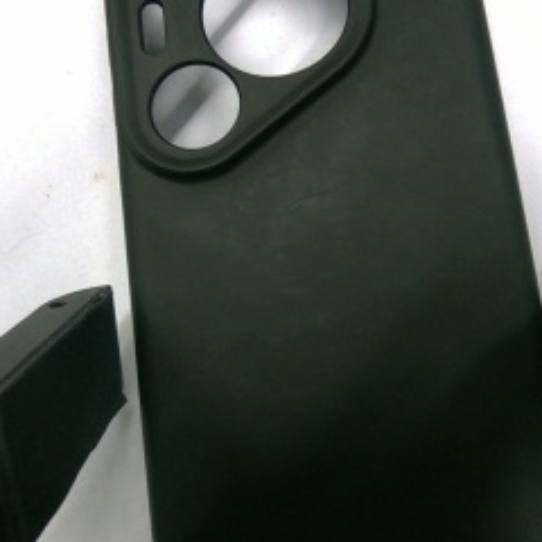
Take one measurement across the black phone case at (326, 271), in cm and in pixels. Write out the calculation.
Physical size: about 8.2 cm
Edges: (131, 288), (529, 254)
Size in pixels = sqrt((529 - 131)^2 + (288 - 254)^2) = 399 px
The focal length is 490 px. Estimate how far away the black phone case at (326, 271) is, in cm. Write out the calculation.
Distance = focal length * physical size / size in pixels = 490 * 8.2 / 399 = 10.1 cm
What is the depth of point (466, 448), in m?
0.10
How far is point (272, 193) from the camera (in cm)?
10.2
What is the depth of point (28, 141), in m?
0.11
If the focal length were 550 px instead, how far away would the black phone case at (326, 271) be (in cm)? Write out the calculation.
Distance = focal length * physical size / size in pixels = 550 * 8.2 / 399 = 11.3 cm
